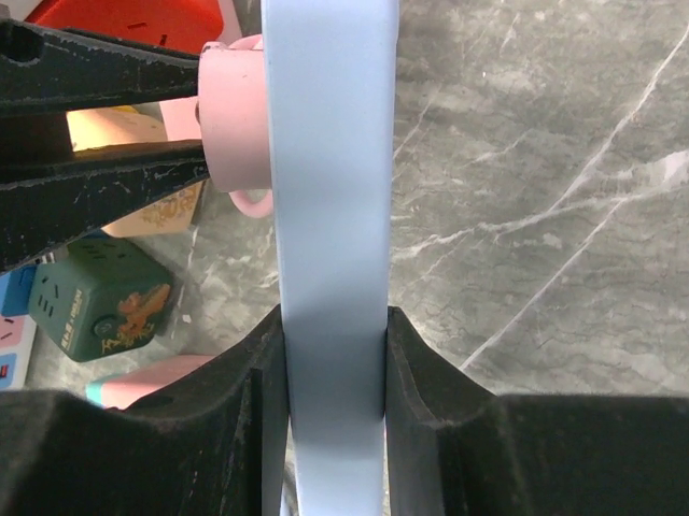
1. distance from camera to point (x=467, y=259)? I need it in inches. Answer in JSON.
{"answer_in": 9.0}
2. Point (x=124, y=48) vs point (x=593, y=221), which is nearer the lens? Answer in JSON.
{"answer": "point (x=124, y=48)"}
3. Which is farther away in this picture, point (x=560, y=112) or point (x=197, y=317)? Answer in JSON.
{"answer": "point (x=197, y=317)"}
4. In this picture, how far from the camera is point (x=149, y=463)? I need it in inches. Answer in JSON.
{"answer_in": 1.9}
